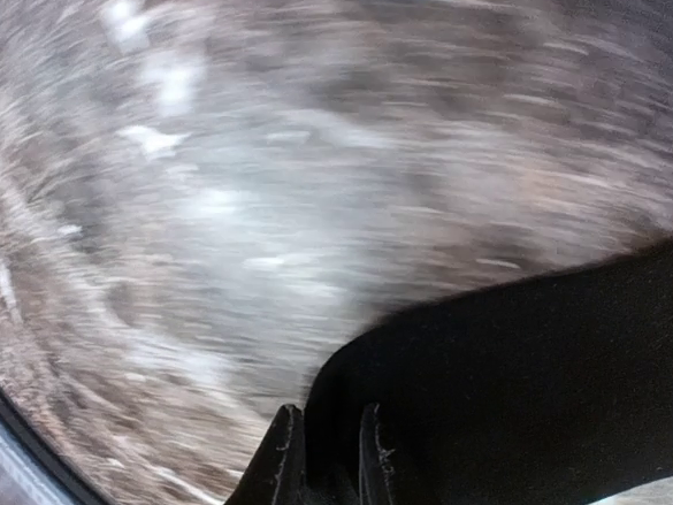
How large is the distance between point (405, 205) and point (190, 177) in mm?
51

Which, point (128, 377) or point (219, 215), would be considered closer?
point (219, 215)

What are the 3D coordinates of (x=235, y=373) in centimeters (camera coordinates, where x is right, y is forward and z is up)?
(-2.7, 10.1, -3.3)

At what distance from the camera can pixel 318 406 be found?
0.094 meters

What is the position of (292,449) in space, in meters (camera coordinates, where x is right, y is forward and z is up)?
(-0.009, 0.074, -0.040)

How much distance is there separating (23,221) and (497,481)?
17.7cm

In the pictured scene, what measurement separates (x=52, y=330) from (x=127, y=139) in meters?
0.087

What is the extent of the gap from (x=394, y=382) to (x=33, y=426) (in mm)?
201

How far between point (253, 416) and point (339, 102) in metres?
0.085

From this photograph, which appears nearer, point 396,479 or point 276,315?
point 396,479

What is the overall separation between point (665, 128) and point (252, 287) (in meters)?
0.099

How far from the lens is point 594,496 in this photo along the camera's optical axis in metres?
0.084

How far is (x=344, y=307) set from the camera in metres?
0.087

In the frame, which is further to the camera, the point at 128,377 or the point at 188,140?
the point at 128,377

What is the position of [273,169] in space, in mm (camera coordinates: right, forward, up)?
(-14, 83, 18)

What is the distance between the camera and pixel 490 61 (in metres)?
0.066

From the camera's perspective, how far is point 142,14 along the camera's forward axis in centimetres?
8.0

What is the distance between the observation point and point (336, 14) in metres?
0.070

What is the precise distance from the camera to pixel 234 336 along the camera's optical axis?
98 mm

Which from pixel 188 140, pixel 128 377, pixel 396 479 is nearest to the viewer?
pixel 396 479

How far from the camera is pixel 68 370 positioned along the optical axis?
0.416ft

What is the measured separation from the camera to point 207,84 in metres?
0.081

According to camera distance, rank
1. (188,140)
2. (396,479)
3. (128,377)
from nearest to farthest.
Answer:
(396,479) → (188,140) → (128,377)
